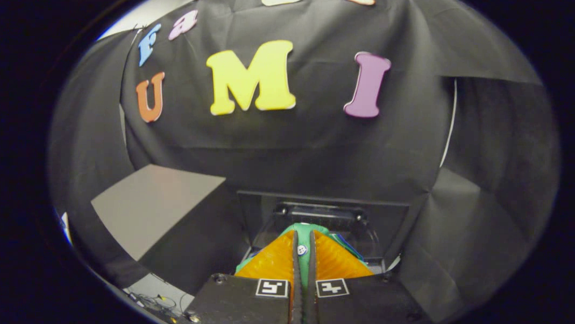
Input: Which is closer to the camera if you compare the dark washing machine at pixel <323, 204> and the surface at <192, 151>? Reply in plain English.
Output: Checking the dark washing machine at pixel <323, 204> against the surface at <192, 151>, the one with less depth is the dark washing machine at pixel <323, 204>.
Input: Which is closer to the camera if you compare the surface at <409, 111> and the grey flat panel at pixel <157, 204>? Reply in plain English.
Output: Checking the surface at <409, 111> against the grey flat panel at pixel <157, 204>, the one with less depth is the grey flat panel at pixel <157, 204>.
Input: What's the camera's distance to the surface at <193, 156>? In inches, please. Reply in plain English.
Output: The surface at <193, 156> sits 33.3 in from the camera.
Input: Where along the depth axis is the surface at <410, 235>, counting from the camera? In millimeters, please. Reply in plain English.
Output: In camera coordinates, the surface at <410, 235> has a depth of 634 mm.
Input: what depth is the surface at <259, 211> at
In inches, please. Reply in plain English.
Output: The surface at <259, 211> lies at roughly 15.8 in from the camera.
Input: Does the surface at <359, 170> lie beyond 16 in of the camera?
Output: Yes
